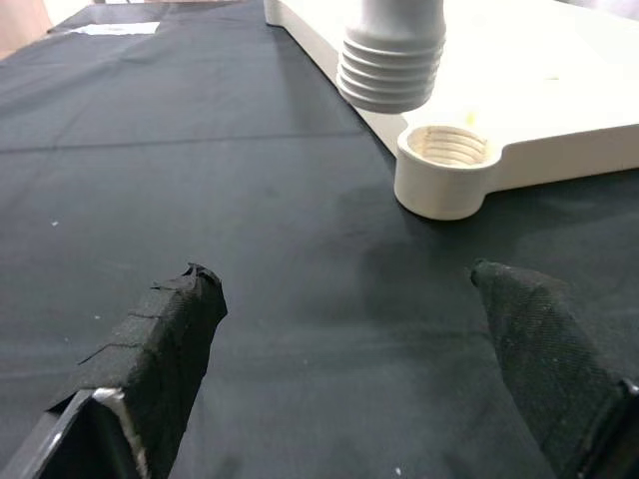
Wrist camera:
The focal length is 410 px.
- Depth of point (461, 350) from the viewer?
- Estimated at 17.0 centimetres.
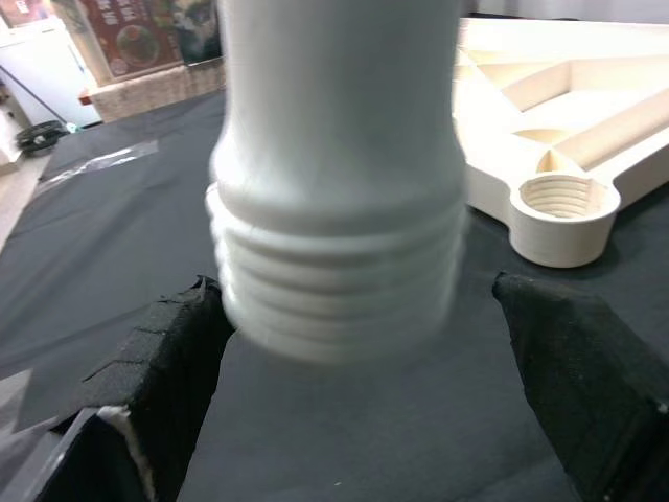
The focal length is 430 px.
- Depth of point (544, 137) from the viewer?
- Estimated at 31.8 centimetres.
